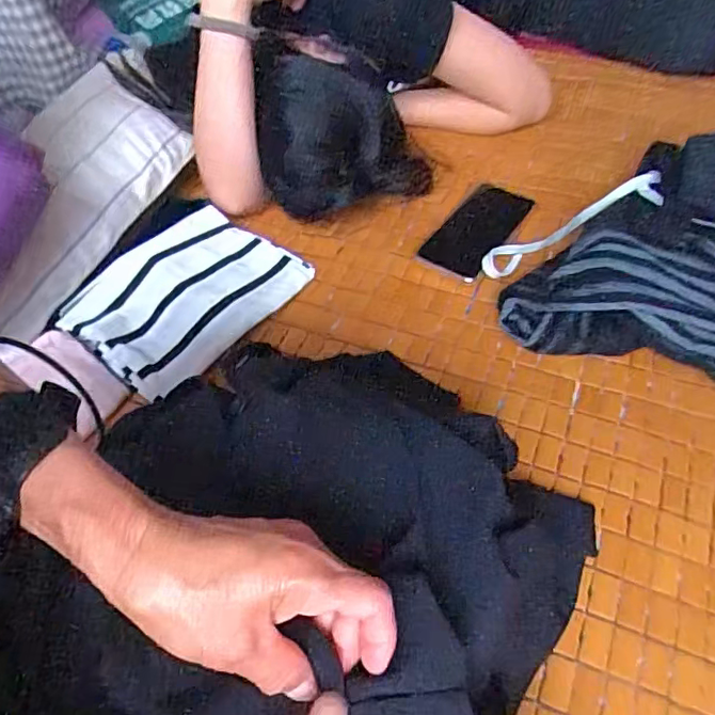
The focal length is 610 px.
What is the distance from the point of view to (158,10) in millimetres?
1057

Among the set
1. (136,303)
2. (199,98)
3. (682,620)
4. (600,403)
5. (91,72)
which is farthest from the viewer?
(91,72)

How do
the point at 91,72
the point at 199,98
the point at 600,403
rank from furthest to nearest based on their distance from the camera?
the point at 91,72 > the point at 199,98 > the point at 600,403

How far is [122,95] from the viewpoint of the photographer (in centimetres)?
76.2

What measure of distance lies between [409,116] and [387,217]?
214 millimetres

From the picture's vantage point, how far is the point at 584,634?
429 mm

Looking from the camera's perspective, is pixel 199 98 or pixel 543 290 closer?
pixel 543 290

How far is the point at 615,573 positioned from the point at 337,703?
0.904 feet

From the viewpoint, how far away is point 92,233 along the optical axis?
2.075ft

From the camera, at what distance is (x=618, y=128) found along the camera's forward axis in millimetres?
841

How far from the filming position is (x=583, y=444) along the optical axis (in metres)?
0.530

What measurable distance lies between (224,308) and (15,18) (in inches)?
18.58

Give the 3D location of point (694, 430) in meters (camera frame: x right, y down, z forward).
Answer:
(0.299, 0.065, 0.540)

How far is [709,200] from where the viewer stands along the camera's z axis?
61.4 cm

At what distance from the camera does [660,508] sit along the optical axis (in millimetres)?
490

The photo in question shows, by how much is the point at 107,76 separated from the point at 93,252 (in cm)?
31.2

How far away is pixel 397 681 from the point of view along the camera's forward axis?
0.277 metres

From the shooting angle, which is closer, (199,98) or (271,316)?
(271,316)

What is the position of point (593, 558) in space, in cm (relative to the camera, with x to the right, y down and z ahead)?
(17.9, 15.3, 46.2)

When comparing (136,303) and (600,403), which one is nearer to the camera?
(600,403)

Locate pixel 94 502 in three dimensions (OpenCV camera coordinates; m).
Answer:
(-0.109, 0.060, 0.252)

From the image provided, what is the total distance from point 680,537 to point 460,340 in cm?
25.6

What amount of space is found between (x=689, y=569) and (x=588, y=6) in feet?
2.407
